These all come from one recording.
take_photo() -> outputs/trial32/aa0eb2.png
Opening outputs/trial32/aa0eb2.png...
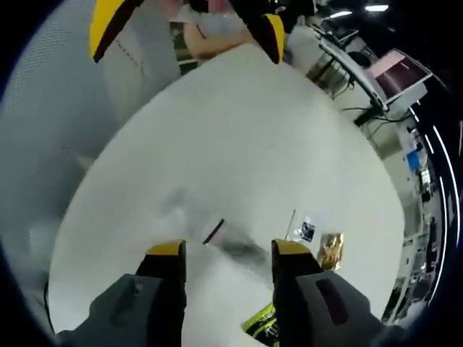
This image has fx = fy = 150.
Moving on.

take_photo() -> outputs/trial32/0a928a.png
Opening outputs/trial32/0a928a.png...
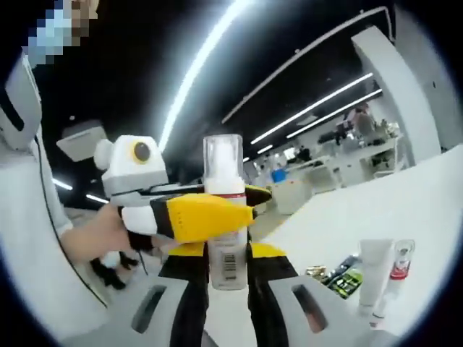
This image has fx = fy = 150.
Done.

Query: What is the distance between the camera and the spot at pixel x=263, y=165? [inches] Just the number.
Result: 200.0
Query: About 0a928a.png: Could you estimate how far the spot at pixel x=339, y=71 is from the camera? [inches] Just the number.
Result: 91.4
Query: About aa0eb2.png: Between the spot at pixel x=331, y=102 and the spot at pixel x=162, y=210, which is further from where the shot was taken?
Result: spot at pixel x=331, y=102
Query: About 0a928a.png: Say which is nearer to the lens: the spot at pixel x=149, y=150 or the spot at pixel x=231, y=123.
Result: spot at pixel x=149, y=150
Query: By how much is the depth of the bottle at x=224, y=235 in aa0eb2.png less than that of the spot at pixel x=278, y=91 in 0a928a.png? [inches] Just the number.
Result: 123.9
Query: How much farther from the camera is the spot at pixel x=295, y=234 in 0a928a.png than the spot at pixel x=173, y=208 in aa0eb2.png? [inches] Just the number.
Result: 20.8
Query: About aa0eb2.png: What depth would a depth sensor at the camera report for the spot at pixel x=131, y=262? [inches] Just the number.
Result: 4.2
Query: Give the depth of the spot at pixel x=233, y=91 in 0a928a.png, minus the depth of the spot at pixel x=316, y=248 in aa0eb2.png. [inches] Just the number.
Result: 107.6
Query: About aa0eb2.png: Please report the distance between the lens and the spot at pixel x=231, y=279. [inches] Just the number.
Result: 5.1
